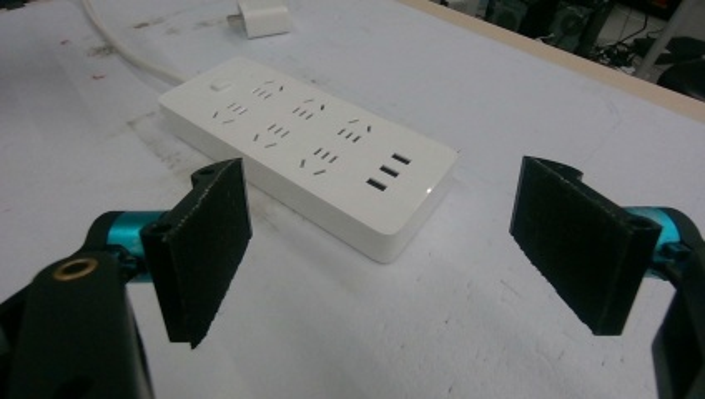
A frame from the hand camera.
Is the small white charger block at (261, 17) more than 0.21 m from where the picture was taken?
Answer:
yep
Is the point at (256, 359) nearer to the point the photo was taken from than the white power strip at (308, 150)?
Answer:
yep
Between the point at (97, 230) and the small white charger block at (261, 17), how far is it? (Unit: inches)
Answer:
~15 in
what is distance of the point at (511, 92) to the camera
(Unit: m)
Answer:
~0.34 m
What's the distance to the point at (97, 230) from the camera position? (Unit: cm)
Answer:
~8 cm
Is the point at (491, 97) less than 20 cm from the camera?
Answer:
nope
